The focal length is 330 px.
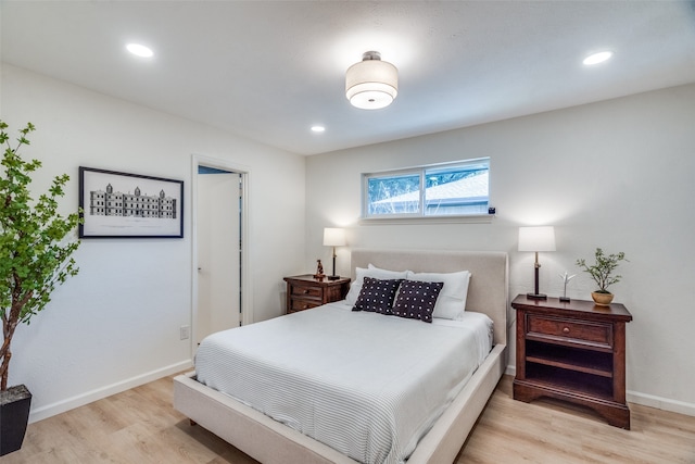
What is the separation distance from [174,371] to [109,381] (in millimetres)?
546

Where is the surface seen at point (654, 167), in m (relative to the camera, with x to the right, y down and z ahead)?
(2.43, -0.51, 2.58)

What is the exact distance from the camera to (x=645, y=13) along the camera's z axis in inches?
66.7

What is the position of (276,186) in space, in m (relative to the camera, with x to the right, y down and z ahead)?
(-0.93, -0.60, 4.25)

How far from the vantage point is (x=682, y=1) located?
162 centimetres

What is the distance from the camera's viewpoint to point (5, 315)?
206 centimetres

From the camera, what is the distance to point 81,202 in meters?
2.54

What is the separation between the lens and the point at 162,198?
3.04m

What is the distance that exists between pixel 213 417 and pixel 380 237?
102 inches

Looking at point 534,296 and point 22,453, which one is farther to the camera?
point 534,296

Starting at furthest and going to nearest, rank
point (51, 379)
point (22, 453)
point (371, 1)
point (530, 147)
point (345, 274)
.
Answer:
point (345, 274) > point (530, 147) > point (51, 379) > point (22, 453) > point (371, 1)

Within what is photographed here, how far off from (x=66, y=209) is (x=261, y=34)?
6.56 ft

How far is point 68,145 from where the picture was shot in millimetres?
2492

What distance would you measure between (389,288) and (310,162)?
2365 mm

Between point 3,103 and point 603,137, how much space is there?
4539 mm

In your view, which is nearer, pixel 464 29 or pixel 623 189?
pixel 464 29

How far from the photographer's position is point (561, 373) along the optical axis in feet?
9.11

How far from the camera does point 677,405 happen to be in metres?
2.48

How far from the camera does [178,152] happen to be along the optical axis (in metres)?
3.19

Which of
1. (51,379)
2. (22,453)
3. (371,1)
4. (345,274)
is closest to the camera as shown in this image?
(371,1)

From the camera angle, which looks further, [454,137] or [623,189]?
[454,137]

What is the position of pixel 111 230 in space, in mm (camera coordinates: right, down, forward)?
(-1952, -9, 2693)

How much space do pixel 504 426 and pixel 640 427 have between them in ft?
3.10
